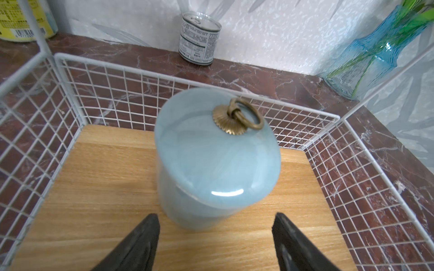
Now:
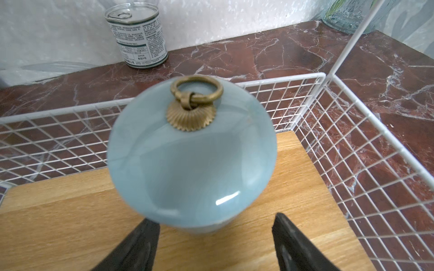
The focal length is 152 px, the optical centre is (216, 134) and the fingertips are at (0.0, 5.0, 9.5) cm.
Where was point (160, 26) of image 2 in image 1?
[217, 38]
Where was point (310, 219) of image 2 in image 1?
[312, 214]
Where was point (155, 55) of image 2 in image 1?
[207, 57]
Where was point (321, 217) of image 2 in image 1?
[320, 215]
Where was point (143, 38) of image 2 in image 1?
[206, 42]
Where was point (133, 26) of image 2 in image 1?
[203, 31]
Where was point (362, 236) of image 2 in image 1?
[345, 232]
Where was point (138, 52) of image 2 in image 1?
[196, 50]
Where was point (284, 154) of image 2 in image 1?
[297, 165]
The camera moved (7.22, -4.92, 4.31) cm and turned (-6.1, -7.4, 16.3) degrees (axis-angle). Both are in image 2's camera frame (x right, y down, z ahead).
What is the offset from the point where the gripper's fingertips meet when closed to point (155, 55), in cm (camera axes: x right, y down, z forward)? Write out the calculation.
Match in image 1: (207, 57)
Lens distortion: small
Corrected for the turn = (207, 57) rotated by (6.1, 7.4, -16.3) degrees = (202, 40)
Shift in x = 202 - 155 = 47 px
Pixels from centre = 202 - 216 = -14 px
Depth = (focal length · move right - pixels from centre · move ahead) / shift = (152 · 7.22 - (-14) · 4.31) / 47 = (1097.44 - (-60.34)) / 47 = 1157.78 / 47 = 24.6 cm
Right of the camera ≈ -9.8 cm
Down from the camera ≈ -12.1 cm
From the fingertips = (right, down, depth) - fingertips = (-9.8, -12.1, 24.6) - (0.0, 5.0, 9.5) = (-9.8, -17.1, 15.1) cm
Between the fingers? no
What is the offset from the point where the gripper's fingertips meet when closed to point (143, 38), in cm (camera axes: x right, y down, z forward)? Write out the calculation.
Match in image 1: (206, 42)
Lens distortion: small
Corrected for the turn = (206, 42) rotated by (6.1, 7.4, -16.3) degrees = (196, 24)
Shift in x = 196 - 143 = 53 px
Pixels from centre = 196 - 216 = -20 px
Depth = (focal length · move right - pixels from centre · move ahead) / shift = (152 · 7.22 - (-20) · 4.31) / 53 = (1097.44 - (-86.2)) / 53 = 1183.64 / 53 = 22.3 cm
Right of the camera ≈ -10.6 cm
Down from the camera ≈ -13.2 cm
From the fingertips = (right, down, depth) - fingertips = (-10.6, -13.2, 22.3) - (0.0, 5.0, 9.5) = (-10.6, -18.2, 12.8) cm
Between the fingers? no
